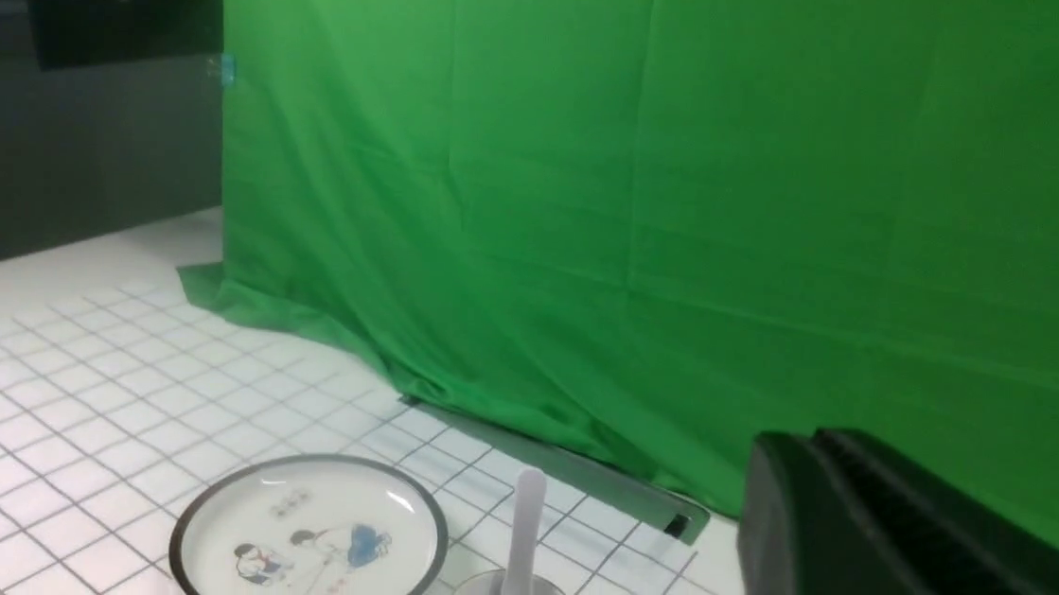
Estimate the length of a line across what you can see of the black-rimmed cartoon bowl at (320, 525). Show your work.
Actual size ≈ 18.5 cm
Opposite edges: (177, 524), (445, 524)
Size in the image = 445 − 177 = 268 px
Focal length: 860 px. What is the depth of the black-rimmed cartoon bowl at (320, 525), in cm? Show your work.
Distance = focal length × actual size ÷ size in the image = 860 × 18.5 ÷ 268 = 59.4 cm
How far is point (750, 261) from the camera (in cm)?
65.0
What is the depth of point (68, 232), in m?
1.72
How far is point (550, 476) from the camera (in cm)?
72.3
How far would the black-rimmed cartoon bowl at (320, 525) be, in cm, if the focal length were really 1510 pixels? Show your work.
Distance = focal length × actual size ÷ size in the image = 1510 × 18.5 ÷ 268 = 104.2 cm
